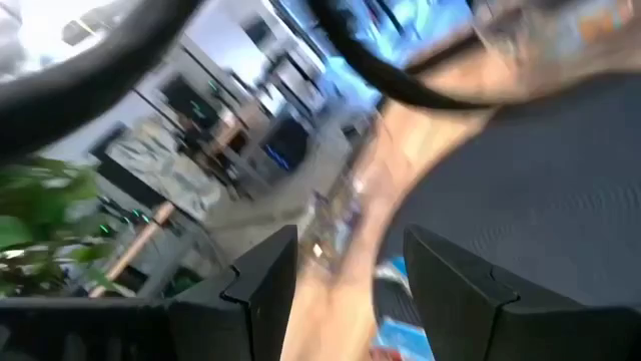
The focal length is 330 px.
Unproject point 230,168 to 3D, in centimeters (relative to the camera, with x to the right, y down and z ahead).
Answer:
(-102.6, -16.8, 361.6)

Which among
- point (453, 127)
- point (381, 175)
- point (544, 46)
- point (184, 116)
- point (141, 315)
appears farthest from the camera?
point (184, 116)

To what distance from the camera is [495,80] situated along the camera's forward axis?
512 millimetres

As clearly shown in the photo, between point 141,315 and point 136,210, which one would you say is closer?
point 141,315

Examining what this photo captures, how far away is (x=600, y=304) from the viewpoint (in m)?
0.225

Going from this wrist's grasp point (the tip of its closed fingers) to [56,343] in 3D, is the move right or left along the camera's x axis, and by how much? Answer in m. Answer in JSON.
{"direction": "left", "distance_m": 0.040}

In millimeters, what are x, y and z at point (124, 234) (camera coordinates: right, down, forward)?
(-1934, 488, 3141)

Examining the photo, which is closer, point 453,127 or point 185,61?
point 453,127

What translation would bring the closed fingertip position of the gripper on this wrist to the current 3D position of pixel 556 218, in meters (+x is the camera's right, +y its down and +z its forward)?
(0.201, 0.012, 0.181)

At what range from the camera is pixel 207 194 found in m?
3.786

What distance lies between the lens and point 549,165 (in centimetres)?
33.2

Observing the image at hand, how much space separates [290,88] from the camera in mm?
3922

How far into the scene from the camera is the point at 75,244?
29.1 cm

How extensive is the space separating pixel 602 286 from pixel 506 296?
246 millimetres

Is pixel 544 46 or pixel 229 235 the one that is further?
pixel 229 235

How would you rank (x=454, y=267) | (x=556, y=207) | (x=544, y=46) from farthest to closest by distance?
1. (x=544, y=46)
2. (x=556, y=207)
3. (x=454, y=267)

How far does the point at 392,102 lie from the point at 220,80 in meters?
3.499

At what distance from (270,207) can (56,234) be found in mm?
3154

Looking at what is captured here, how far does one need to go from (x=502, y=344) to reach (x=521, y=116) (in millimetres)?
435

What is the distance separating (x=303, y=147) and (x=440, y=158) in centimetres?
322.7

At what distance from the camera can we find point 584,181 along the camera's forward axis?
0.294 metres

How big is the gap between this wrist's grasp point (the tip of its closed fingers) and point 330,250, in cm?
38.3

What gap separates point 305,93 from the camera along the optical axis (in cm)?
396.9

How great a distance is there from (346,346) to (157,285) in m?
2.566

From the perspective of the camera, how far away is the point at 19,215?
9.98 inches

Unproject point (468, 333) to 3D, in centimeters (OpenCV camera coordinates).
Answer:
(3.1, 3.2, 6.8)

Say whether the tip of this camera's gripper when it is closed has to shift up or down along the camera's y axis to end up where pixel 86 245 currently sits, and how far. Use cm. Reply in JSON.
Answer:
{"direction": "down", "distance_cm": 3.8}
